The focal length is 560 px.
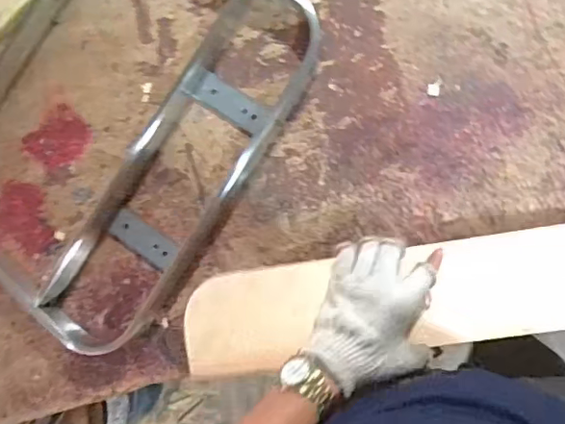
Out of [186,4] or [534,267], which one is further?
[186,4]

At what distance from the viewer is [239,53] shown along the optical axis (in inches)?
26.18

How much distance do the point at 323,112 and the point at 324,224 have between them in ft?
0.433

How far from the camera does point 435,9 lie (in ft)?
2.054

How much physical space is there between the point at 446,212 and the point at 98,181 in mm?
410

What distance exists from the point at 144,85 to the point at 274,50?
0.538ft

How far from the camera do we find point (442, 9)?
24.62 inches

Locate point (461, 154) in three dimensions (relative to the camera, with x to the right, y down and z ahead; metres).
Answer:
(0.202, -0.066, 0.610)

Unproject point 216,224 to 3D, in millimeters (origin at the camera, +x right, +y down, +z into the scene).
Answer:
(-74, 13, 645)

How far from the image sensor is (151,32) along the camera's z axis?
2.250 feet

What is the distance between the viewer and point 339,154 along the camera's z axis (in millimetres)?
640

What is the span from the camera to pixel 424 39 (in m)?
0.626

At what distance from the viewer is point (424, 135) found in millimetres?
618

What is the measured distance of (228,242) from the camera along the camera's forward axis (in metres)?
0.661

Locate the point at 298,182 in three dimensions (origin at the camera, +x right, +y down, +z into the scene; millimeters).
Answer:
(21, -36, 645)

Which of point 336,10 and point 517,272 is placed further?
point 336,10

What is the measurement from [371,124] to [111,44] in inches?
13.11

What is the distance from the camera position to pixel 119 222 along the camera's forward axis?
67.5 centimetres

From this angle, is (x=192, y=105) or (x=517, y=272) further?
(x=192, y=105)

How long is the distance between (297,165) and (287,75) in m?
0.108

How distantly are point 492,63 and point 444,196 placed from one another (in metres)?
0.159
